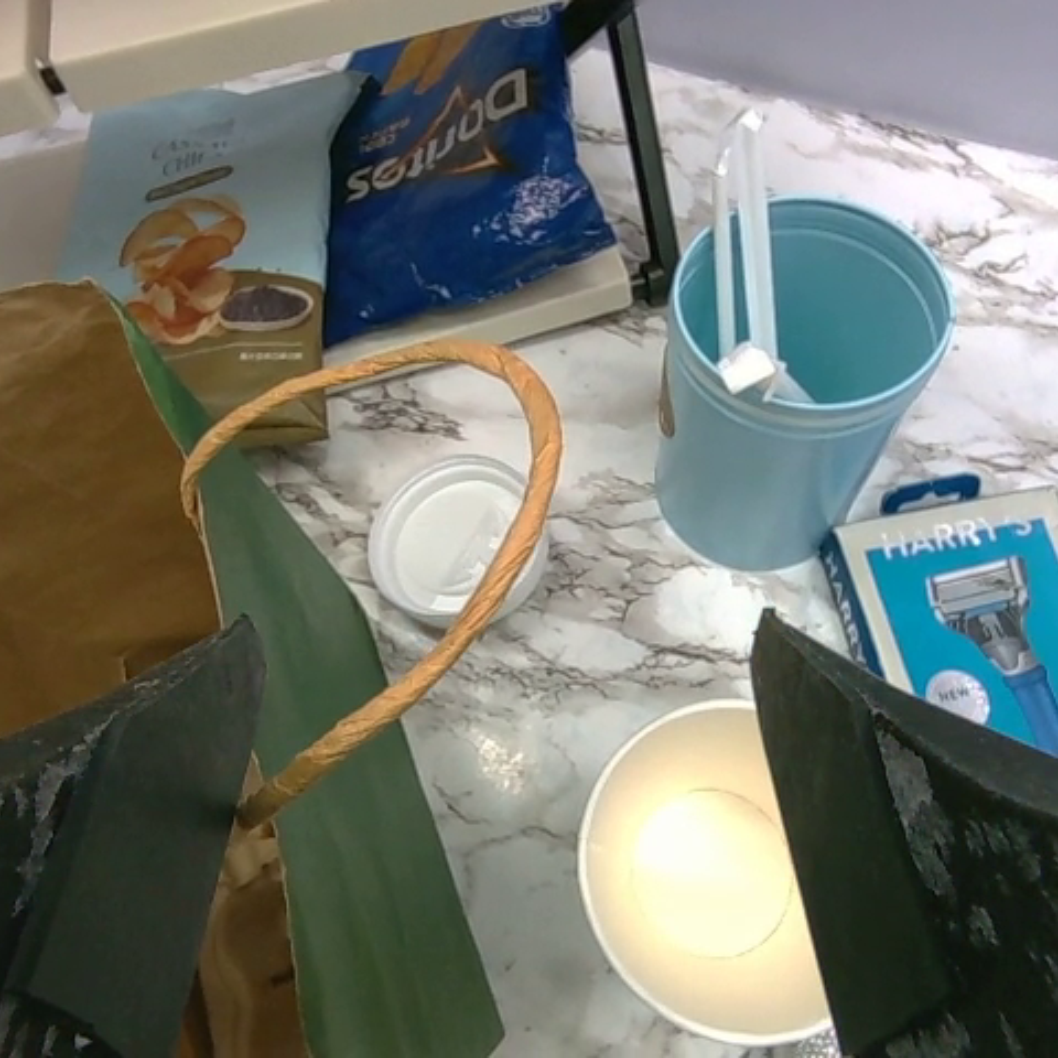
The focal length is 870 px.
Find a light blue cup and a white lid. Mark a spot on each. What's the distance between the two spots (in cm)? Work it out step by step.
Light blue cup: pixel (757, 479), depth ≈ 36.8 cm
White lid: pixel (437, 534), depth ≈ 45.5 cm
Gap in the image plane ≈ 14.8 cm
Depth gap = 45.5 - 36.8 = 8.7 cm
Straight-line distance = √(gap in the image plane² + depth gap²) = √(14.8² + 8.7²) = 17.2 cm
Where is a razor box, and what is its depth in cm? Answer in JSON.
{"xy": [970, 605], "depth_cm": 40.8}
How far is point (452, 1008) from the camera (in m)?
0.305
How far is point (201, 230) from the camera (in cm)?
49.5
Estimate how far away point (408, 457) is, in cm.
49.8
